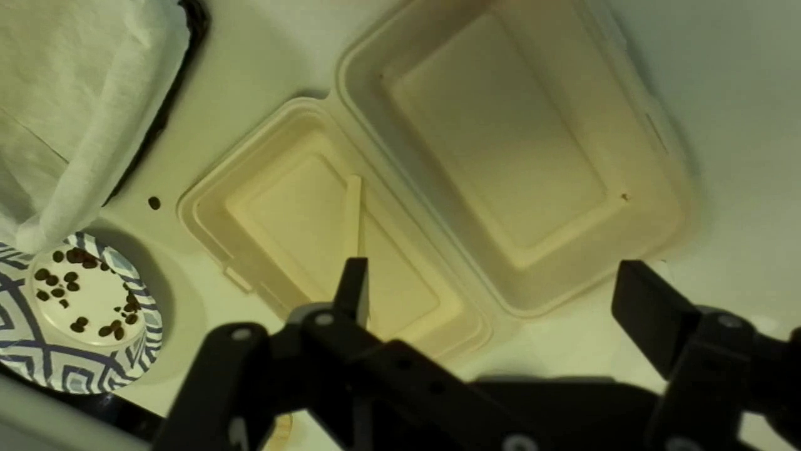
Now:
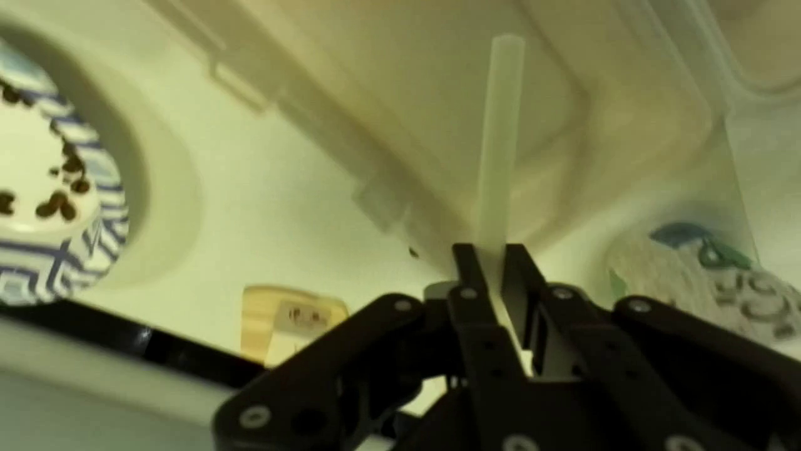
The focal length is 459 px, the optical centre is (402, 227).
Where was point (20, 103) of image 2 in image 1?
[109, 270]
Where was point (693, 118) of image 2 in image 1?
[493, 320]
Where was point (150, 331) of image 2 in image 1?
[152, 415]
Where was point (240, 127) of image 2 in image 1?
[237, 294]
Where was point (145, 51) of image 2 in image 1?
[189, 250]
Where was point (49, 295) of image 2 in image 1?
[98, 390]
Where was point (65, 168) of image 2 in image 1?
[125, 309]
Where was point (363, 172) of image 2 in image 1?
hidden
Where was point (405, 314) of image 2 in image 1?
on the gripper
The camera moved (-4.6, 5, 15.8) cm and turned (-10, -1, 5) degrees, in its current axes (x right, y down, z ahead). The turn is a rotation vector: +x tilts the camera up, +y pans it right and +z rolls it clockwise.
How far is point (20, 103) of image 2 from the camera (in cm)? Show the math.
In image 1: (109, 270)
Lens distortion: small
Corrected for the turn = (109, 270) rotated by (10, 1, -5) degrees = (123, 214)
Shift in y = 214 - 103 = 111 px
Pixels from centre = 214 - 227 = -13 px
Depth = (focal length * move down - pixels from centre * move ahead) / shift = (459 * 5 - (-13) * 15.8) / 111 = (2295 - (-205.4)) / 111 = 2500.4 / 111 = 22.5 cm
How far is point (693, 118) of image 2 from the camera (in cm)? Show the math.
In image 1: (493, 320)
Lens distortion: small
Corrected for the turn = (493, 320) rotated by (10, 1, -5) degrees = (504, 230)
Shift in x = 504 - 693 = -189 px
Pixels from centre = 504 - 402 = 102 px
Depth = (focal length * move right - pixels from centre * move ahead) / shift = (459 * (-4.6) - 102 * 15.8) / (-189) = (-2111.4 - 1611.6) / (-189) = -3723 / (-189) = 19.7 cm
